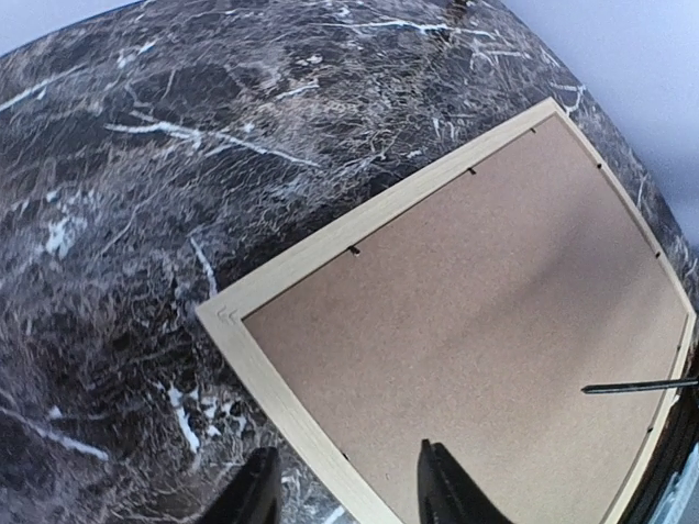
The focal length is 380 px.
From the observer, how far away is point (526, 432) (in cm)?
22.4

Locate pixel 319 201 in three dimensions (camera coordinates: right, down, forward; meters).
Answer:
(-0.021, -0.042, 0.262)

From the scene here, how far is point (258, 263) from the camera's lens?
0.233 metres

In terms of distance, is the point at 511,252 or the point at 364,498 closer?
the point at 364,498

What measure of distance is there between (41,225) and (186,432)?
167 mm

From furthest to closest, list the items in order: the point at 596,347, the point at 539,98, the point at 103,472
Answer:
the point at 539,98
the point at 596,347
the point at 103,472

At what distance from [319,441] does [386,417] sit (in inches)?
1.62

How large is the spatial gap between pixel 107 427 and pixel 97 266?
0.099 meters

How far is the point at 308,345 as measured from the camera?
206 mm

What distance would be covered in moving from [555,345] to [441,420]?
118mm

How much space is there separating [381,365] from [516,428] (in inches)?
4.31

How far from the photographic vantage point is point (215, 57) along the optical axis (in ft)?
0.934

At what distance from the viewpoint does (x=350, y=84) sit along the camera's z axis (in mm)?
316

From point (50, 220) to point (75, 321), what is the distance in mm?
75

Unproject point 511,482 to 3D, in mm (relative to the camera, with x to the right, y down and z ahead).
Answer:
(110, 148, 207)

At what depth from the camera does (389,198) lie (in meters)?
0.249

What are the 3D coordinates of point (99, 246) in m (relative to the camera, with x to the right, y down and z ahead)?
(-0.159, -0.010, 0.204)

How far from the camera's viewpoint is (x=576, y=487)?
0.720 feet

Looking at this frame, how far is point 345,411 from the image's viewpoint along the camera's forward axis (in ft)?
0.650

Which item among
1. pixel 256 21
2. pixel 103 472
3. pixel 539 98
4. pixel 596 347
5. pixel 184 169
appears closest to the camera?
pixel 103 472

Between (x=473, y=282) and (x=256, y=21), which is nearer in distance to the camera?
(x=473, y=282)

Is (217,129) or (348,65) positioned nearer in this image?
(217,129)

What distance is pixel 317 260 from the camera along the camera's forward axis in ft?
0.726
